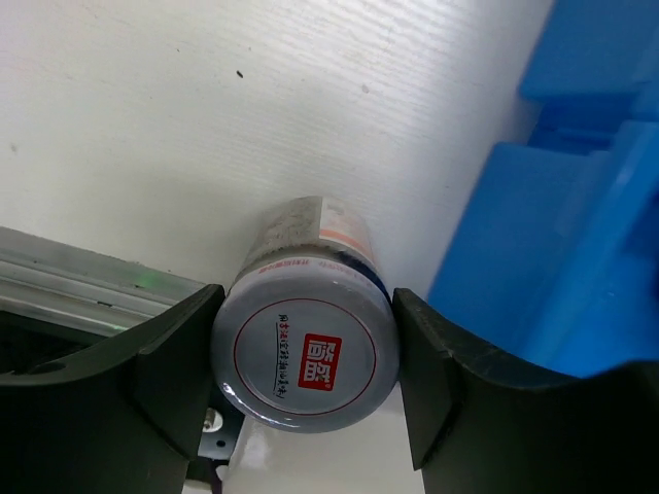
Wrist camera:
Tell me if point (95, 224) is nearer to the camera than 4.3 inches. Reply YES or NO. NO
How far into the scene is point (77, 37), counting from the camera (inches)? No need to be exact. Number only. 8
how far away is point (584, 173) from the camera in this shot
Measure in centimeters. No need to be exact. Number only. 13
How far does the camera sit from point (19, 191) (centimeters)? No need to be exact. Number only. 22
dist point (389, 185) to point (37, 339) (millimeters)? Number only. 228
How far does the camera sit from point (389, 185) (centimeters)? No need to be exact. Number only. 23
